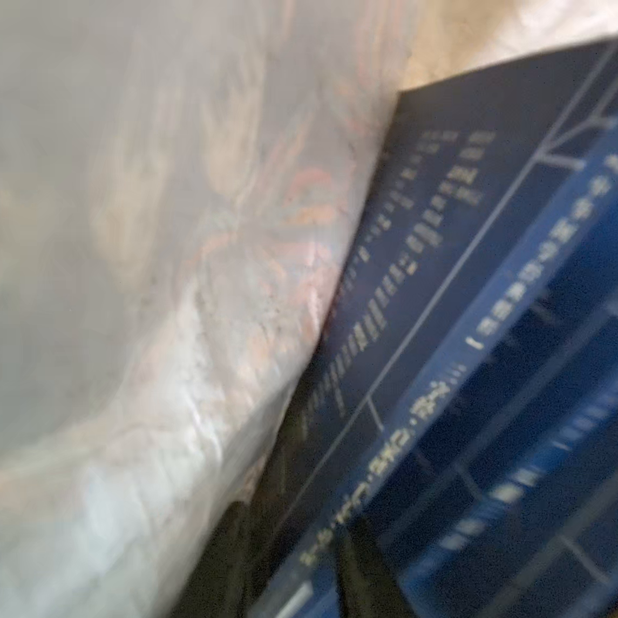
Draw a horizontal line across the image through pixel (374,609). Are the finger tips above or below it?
above
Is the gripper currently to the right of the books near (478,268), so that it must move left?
no
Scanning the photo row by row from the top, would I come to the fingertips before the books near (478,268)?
no
